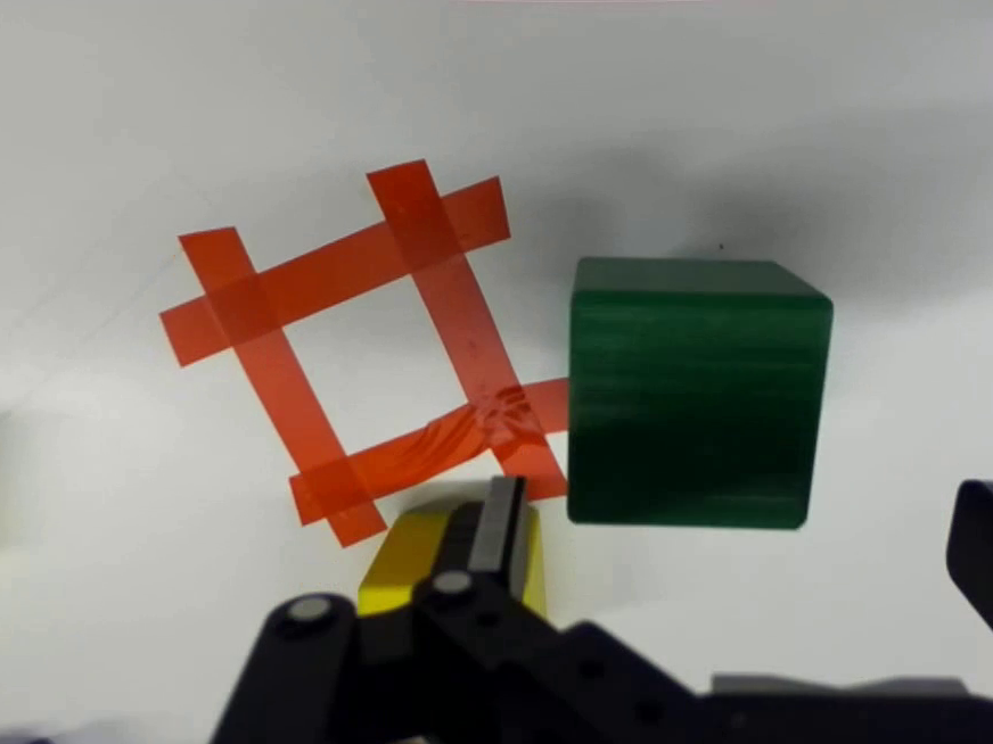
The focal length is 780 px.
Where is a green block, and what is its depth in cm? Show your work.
Pixel: (698, 333)
Opposite edges: (570, 388), (821, 396)
Apparent span = sqrt((821 - 570)^2 + (396 - 388)^2) = 251 px
Physical span ≈ 5.1 cm
Distance from the camera = focal length * physical span / apparent span = 780 * 5.1 / 251 = 15.8 cm
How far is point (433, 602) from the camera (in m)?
0.110
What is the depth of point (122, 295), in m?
0.247
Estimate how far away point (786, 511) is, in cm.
16.7
